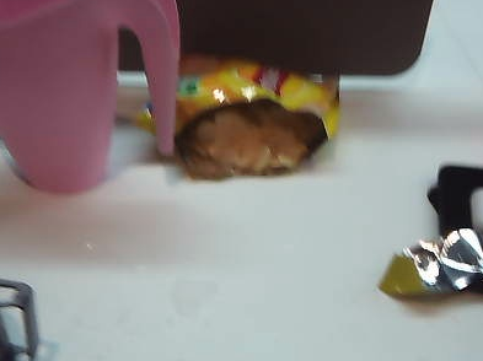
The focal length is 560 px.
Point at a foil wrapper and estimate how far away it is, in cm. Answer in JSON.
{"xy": [443, 265], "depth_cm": 45.1}
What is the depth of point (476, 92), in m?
0.722
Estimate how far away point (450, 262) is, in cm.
45.2
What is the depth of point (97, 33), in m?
0.455
